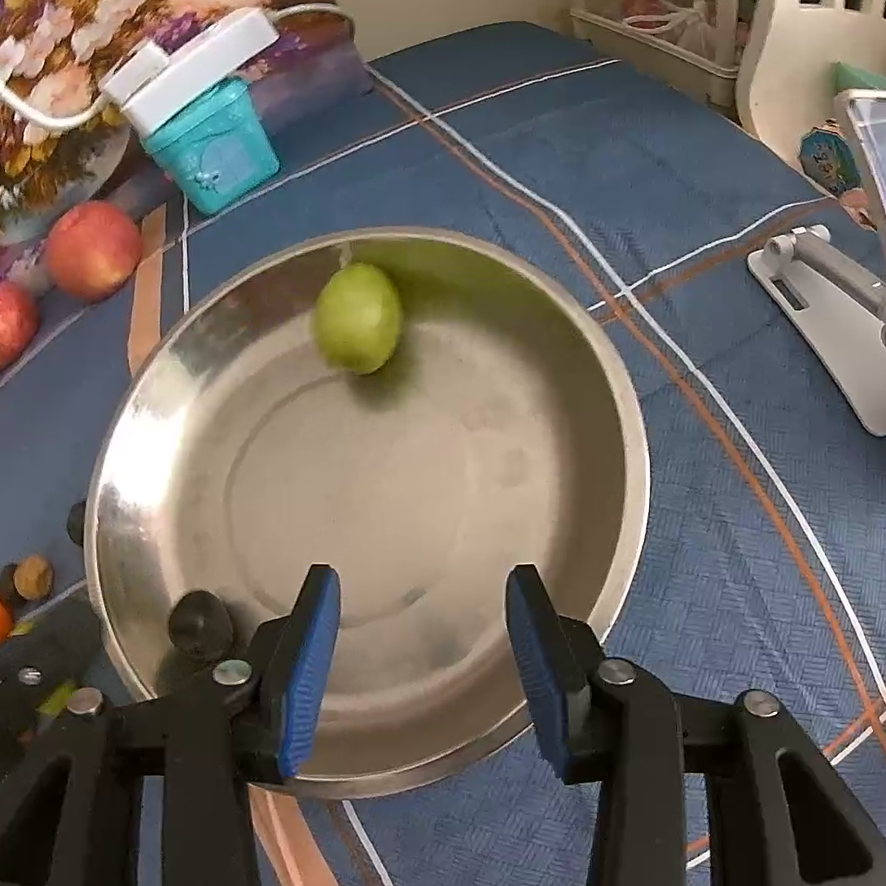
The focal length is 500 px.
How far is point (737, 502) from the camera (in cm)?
16.2
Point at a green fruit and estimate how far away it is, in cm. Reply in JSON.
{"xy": [360, 311], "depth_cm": 20.5}
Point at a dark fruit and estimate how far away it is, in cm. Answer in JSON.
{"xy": [201, 631], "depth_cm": 17.4}
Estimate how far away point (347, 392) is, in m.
0.23
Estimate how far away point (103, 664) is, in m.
0.20
